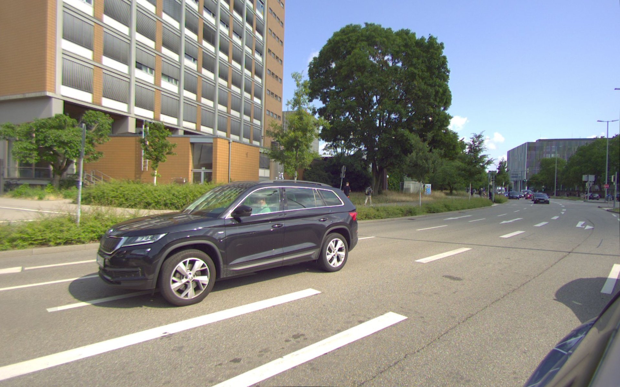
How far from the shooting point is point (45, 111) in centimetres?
2512

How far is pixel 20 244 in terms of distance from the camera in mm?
7505

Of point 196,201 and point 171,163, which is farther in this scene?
point 171,163

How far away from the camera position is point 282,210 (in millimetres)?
5404

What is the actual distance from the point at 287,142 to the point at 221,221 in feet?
29.2

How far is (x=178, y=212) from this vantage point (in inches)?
189

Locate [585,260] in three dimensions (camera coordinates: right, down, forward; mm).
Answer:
(6193, 1513, 7092)

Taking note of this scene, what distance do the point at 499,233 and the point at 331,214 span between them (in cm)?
902

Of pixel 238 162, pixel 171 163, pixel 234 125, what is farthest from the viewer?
pixel 234 125

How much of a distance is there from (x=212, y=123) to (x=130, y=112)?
44.0 ft

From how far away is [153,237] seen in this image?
4.13 metres

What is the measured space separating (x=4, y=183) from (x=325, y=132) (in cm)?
3110

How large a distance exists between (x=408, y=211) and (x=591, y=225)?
8411mm

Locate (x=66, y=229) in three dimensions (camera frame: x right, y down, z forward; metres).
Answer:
(-6.05, 0.96, 8.12)

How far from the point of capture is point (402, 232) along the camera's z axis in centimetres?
1172

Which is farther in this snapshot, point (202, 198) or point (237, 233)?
point (202, 198)

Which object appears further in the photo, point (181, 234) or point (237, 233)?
point (237, 233)

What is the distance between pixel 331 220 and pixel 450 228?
941cm

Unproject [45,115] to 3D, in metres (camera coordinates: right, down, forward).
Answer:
(-20.40, -5.60, 25.12)

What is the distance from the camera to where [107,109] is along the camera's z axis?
2912cm

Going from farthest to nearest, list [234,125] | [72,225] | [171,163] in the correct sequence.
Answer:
[234,125] > [171,163] > [72,225]

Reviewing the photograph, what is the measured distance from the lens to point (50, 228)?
8.10 metres

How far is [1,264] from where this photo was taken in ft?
20.8
